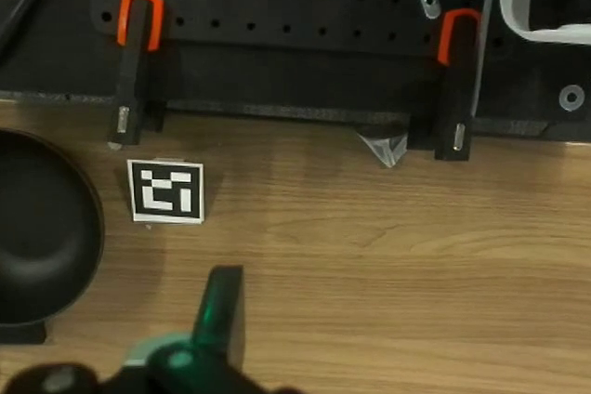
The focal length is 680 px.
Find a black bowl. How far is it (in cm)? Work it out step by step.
Pixel: (0, 228)
Edges: (0, 129), (0, 326)
Size in the image = 326 - 129 = 197 px
Physical size ≈ 17.1 cm
Depth = focal length * physical size / size in the image = 680 * 17.1 / 197 = 59.0 cm
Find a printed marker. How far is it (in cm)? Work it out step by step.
Pixel: (166, 191)
Edges: (130, 191), (203, 191)
Size in the image = 203 - 130 = 73 px
Physical size ≈ 6.6 cm
Depth = focal length * physical size / size in the image = 680 * 6.6 / 73 = 61.5 cm
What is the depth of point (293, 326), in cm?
67.2
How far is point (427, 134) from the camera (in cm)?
53.8
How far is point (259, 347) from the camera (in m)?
0.68
